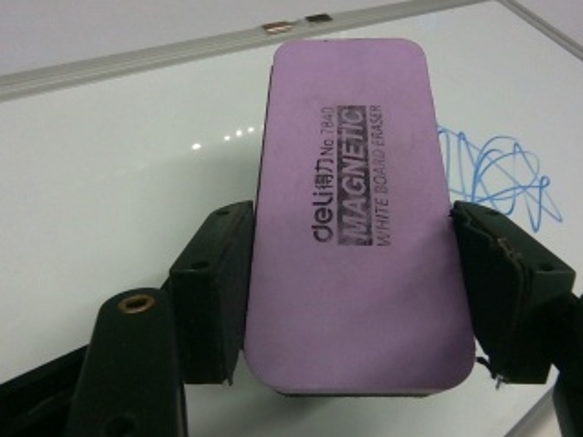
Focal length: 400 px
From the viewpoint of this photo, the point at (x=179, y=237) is 16.5 cm away.
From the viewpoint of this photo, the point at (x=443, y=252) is 9.2 cm away.
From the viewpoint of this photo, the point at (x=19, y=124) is 18.7 cm away.
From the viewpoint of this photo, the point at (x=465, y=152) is 21.8 cm away.
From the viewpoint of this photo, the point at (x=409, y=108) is 11.9 cm away.
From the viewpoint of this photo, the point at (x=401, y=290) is 8.8 cm away.
